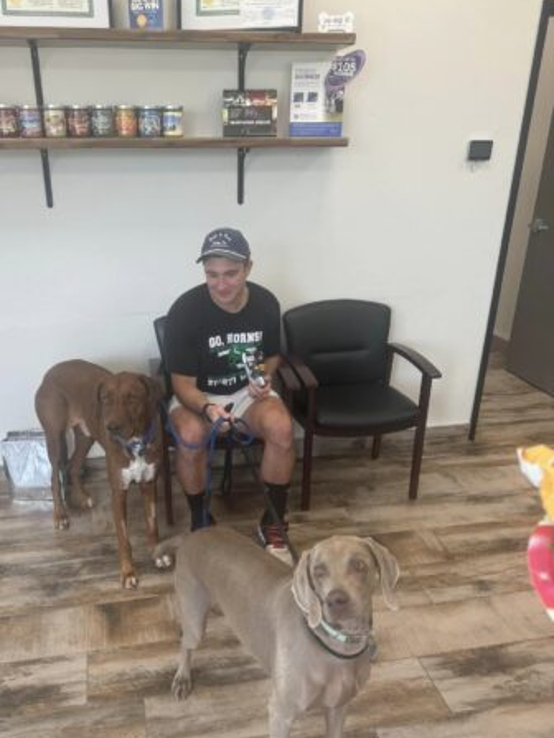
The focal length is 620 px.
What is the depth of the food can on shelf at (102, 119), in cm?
256.4
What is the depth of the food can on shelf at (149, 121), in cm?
259.6
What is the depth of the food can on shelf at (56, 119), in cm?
253.9
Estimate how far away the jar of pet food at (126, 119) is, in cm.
257.2
